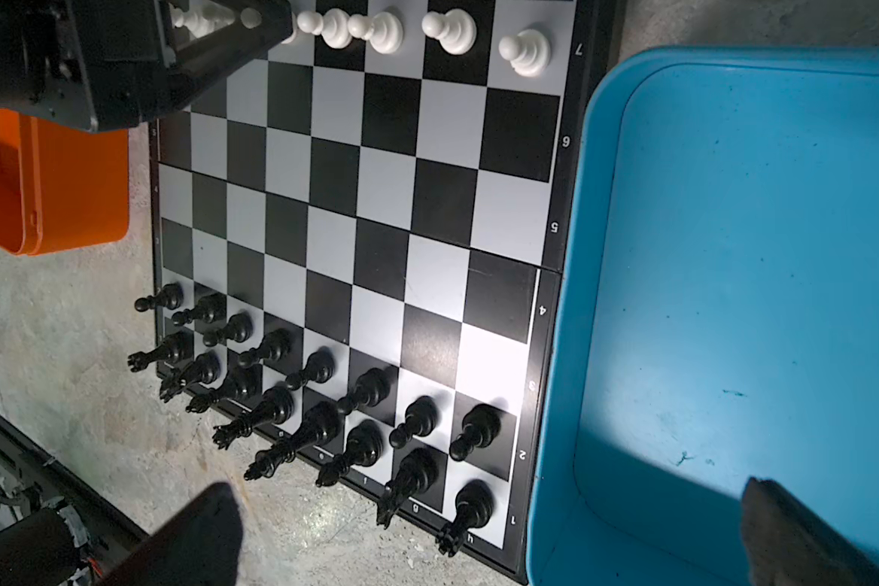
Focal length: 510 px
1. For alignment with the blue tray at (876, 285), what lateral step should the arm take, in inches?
Right: 5.1 inches
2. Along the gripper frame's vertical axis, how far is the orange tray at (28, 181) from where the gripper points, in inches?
Down: 1.3 inches
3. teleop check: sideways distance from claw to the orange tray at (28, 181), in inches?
Left: 10.9 inches
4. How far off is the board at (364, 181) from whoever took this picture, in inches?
~9.5 inches
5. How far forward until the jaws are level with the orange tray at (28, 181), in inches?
~9.0 inches
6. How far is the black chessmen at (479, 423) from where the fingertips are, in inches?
~5.3 inches
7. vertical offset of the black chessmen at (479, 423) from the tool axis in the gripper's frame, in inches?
Down: 3.5 inches
